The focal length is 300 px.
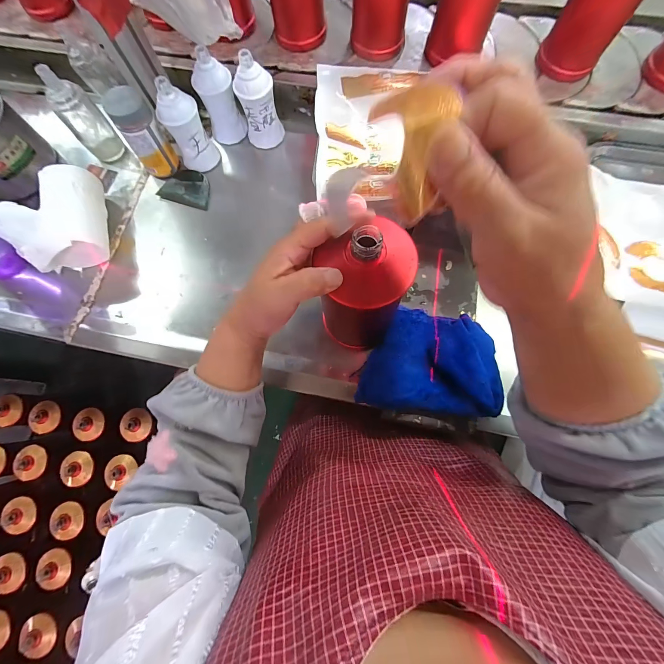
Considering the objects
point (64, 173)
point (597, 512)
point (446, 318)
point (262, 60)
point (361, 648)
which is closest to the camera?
point (361, 648)

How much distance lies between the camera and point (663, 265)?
408mm

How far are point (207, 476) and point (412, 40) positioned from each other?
2.346 feet

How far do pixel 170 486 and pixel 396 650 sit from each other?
0.672 ft

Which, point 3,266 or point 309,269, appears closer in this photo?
point 309,269

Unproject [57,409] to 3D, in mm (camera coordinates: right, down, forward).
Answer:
(-748, 212, 814)

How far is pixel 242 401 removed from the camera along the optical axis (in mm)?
283

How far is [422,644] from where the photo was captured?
16.2 cm

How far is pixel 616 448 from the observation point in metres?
0.197

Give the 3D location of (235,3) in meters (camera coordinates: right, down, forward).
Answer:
(-0.154, -0.524, 0.476)

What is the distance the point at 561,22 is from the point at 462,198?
556 millimetres

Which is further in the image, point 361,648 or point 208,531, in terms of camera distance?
point 208,531

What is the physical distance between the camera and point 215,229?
1.823 ft

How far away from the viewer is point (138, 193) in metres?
0.483

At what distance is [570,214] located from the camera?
0.125 m

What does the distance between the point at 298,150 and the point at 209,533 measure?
0.556 metres

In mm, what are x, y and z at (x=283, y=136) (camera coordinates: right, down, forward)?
(-82, -328, 500)

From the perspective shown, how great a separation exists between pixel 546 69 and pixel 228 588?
768 mm

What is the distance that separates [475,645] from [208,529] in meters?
0.203

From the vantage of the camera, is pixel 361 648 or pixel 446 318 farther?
pixel 446 318

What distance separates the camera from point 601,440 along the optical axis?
0.201 metres

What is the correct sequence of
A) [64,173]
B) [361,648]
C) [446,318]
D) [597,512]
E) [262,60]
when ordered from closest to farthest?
[361,648], [597,512], [446,318], [64,173], [262,60]

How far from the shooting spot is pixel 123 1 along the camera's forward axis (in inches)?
14.31
